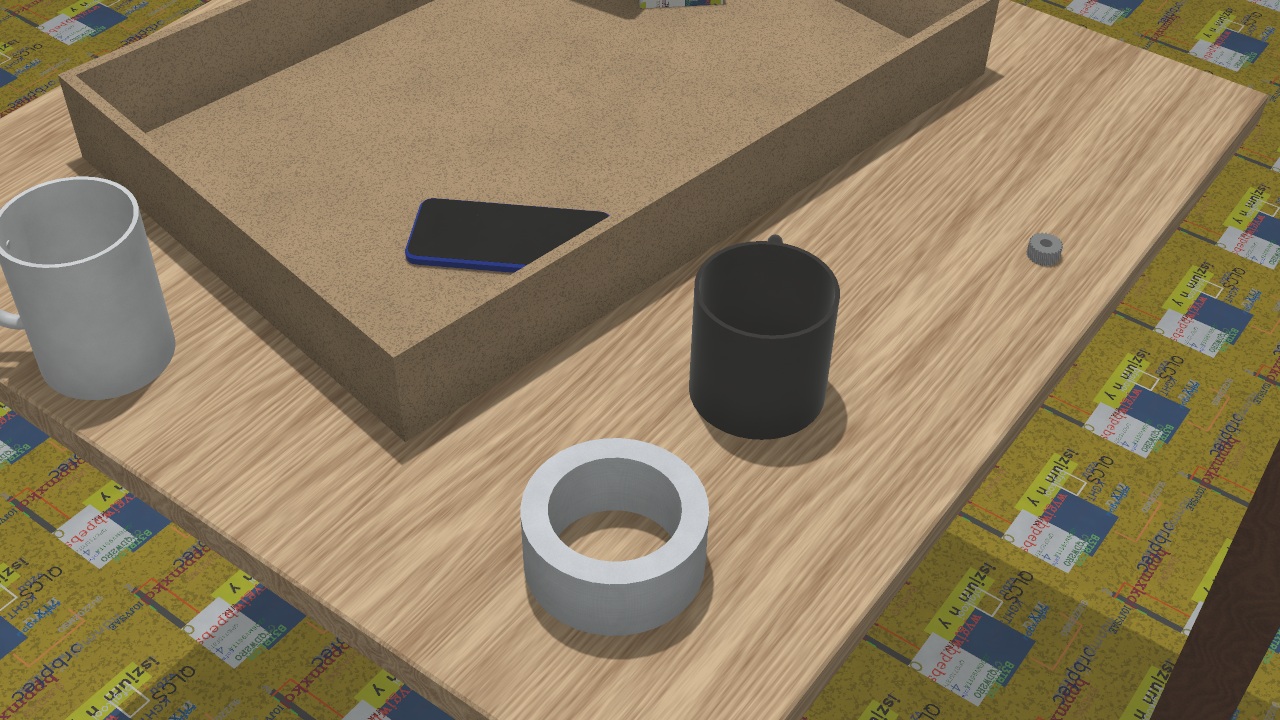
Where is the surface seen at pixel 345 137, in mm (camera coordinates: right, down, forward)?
(-228, -172, 1178)

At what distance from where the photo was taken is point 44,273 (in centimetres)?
90.4

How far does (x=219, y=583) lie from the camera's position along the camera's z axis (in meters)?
1.935

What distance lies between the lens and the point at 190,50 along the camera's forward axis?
1167 mm

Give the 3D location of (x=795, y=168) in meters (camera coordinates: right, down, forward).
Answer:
(0.115, -0.141, 1.122)

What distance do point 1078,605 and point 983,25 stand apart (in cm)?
96.5

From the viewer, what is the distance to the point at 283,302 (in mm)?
996

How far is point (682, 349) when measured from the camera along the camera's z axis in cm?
102.2

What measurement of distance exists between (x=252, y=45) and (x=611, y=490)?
1.737 ft

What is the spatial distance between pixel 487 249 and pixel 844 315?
0.835ft

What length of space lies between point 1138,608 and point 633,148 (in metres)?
1.098

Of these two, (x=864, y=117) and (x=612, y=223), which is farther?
(x=864, y=117)

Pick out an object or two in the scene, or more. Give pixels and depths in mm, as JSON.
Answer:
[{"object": "gear", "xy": [1044, 249], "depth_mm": 1083}, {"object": "mug", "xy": [756, 366], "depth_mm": 919}]

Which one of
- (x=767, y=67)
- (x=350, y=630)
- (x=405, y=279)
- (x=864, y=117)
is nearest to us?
(x=350, y=630)

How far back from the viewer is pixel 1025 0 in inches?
116.19

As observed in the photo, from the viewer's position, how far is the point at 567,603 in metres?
0.847

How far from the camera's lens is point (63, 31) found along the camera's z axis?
2.824 meters

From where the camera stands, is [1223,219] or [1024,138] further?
[1223,219]
